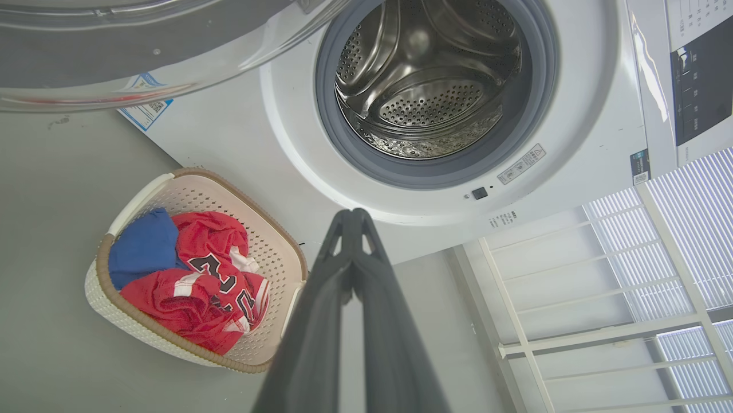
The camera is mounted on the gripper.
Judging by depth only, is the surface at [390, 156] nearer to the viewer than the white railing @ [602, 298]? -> Yes
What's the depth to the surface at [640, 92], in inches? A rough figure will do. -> 14
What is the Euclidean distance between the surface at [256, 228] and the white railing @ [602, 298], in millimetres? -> 1999
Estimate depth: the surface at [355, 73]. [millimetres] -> 771
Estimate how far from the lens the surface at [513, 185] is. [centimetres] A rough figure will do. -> 50
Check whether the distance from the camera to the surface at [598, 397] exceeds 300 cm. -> No
